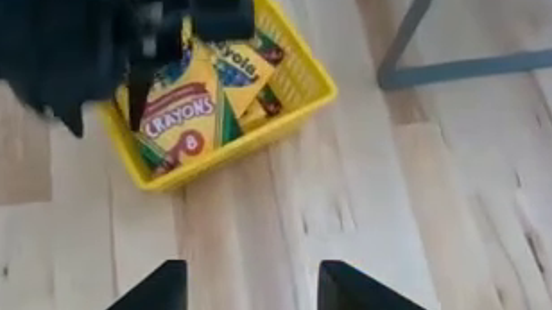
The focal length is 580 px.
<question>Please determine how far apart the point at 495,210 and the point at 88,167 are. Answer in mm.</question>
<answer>Looks like 304 millimeters.</answer>
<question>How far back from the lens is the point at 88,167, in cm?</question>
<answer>Approximately 42.2 centimeters.</answer>
